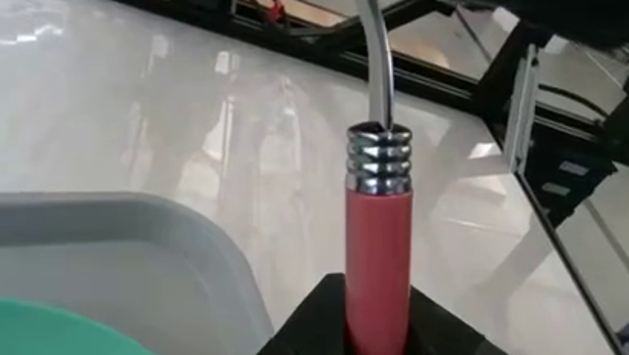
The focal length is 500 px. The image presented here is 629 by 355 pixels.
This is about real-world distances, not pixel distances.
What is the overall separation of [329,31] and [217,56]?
5.28 inches

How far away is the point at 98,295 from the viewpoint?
27.2cm

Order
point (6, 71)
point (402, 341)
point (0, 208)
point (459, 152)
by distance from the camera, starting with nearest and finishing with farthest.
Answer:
point (402, 341)
point (0, 208)
point (6, 71)
point (459, 152)

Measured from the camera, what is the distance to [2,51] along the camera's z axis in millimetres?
406

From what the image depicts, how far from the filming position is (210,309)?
289 mm

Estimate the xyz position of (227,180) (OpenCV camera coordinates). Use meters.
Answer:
(-0.068, 0.003, 0.390)

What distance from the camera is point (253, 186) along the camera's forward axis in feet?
1.30

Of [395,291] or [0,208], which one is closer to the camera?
[395,291]

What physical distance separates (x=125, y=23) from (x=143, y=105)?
0.14 m

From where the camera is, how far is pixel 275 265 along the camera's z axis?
341mm

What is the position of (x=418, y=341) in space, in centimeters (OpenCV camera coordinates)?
(1.5, 2.4, 7.2)

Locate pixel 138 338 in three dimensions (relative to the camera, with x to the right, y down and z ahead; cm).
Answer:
(-9.4, 8.7, 26.2)

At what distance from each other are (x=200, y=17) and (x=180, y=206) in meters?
0.32

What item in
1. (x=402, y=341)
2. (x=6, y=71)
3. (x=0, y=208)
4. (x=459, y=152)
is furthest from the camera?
(x=459, y=152)

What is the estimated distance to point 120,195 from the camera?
29.4 centimetres

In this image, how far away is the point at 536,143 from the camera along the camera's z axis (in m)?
0.62

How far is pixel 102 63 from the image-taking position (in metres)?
0.45

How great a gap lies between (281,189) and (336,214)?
5.0 cm

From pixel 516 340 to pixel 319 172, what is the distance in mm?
211

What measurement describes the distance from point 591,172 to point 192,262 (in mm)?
573

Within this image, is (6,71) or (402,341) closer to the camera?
(402,341)

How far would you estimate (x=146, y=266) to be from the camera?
0.29m

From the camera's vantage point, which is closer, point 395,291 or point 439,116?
point 395,291
